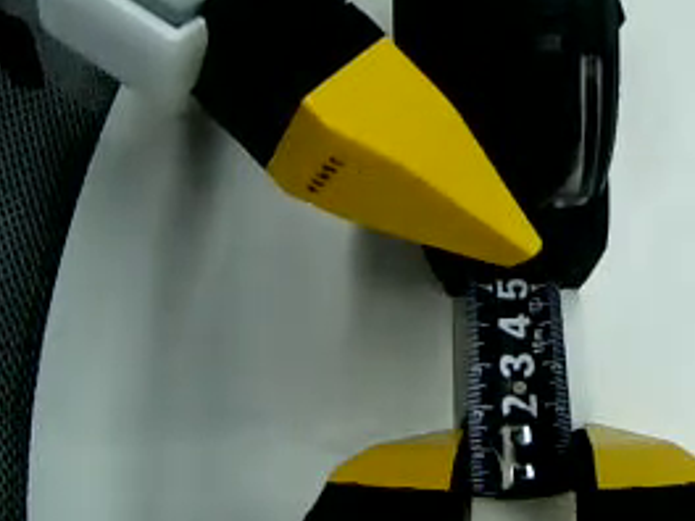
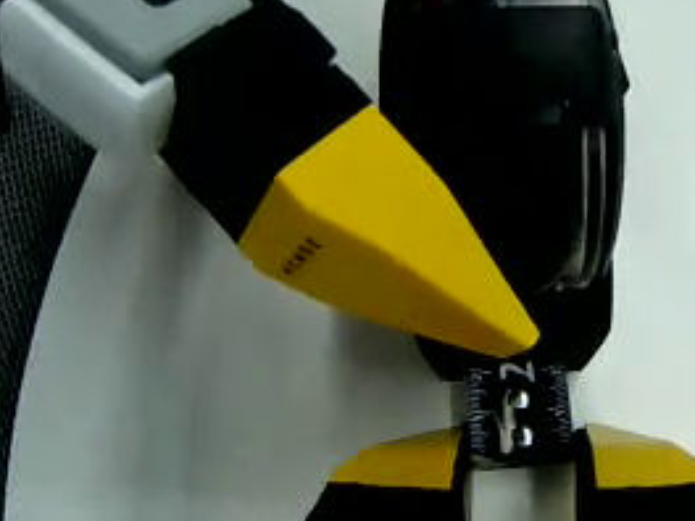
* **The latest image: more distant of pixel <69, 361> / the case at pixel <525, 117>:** pixel <69, 361>
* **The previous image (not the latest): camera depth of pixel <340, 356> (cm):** 14.8
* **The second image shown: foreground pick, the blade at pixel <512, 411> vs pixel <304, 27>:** pixel <304, 27>
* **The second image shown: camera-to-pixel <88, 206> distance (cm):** 20.1
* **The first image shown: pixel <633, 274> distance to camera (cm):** 13.3
